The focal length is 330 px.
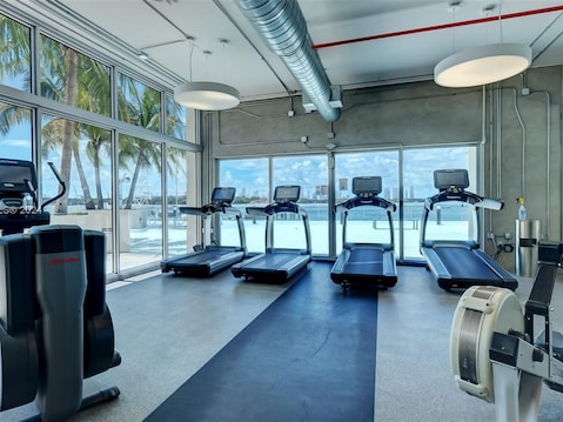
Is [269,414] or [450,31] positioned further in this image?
[450,31]

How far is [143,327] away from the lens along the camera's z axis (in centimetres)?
335

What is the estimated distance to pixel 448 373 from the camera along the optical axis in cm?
249

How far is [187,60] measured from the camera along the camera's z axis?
224 inches

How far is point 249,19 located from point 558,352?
3565 millimetres

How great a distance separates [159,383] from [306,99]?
535cm

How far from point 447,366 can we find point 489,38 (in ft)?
15.8

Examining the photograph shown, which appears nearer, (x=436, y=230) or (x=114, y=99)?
(x=114, y=99)

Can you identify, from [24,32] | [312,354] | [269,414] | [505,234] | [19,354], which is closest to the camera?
[19,354]

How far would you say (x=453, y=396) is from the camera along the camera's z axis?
2.20 meters

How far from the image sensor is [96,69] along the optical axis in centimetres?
523

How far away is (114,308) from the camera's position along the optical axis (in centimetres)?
392

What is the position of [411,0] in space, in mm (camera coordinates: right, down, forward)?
(1541, -2499, 3996)

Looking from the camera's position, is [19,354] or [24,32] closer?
[19,354]

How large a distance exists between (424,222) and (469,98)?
2488 millimetres

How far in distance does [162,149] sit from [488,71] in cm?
551

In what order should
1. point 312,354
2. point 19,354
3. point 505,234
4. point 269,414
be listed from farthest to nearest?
point 505,234, point 312,354, point 269,414, point 19,354

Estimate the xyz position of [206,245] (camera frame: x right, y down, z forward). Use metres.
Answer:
(-1.79, 0.81, 7.74)

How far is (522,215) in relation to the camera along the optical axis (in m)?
5.83

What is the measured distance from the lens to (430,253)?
5722mm

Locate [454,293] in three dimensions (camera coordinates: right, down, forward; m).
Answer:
(2.34, 1.12, 4.61)

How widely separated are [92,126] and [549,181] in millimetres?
7759

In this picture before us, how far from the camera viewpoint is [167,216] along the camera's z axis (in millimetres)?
6760
